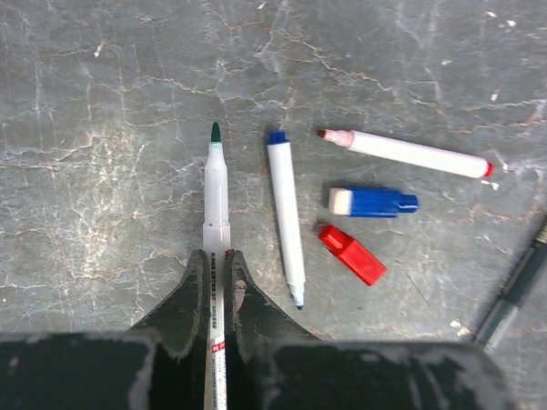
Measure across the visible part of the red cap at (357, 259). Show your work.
Physical span ≈ 3.5 cm
Edges: (323, 228), (378, 278)
Apparent span = √((378 − 323)² + (278 − 228)²) = 74 px
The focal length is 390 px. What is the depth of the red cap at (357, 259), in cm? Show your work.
Depth = focal length × physical span ÷ apparent span = 390 × 3.5 ÷ 74 = 18.4 cm
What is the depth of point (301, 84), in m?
0.17
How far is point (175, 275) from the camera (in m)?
0.19
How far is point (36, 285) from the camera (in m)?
0.18
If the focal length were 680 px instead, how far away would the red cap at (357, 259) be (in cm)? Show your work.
Depth = focal length × physical span ÷ apparent span = 680 × 3.5 ÷ 74 = 32.2 cm
